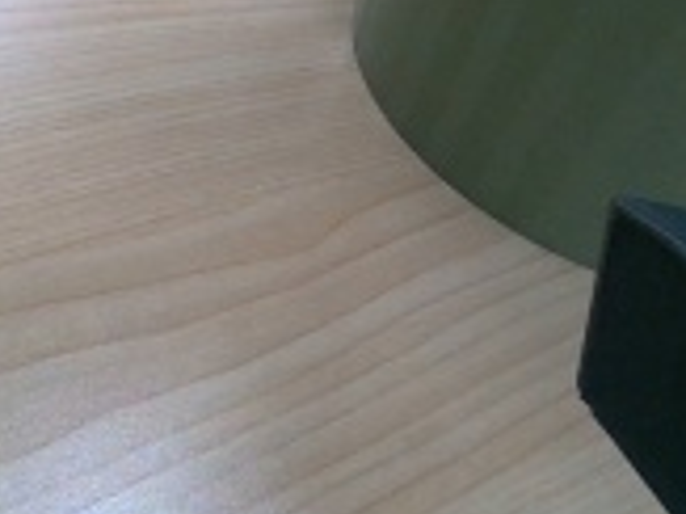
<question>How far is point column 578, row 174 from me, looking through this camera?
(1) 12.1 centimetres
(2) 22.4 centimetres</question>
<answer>(2)</answer>
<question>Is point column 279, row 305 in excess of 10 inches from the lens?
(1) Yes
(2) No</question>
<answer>(2)</answer>
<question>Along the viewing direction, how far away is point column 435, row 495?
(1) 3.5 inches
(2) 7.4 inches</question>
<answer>(2)</answer>
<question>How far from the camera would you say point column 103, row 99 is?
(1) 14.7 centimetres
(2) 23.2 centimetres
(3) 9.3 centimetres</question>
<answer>(2)</answer>
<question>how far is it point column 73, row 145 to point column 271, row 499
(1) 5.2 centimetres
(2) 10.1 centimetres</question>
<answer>(2)</answer>
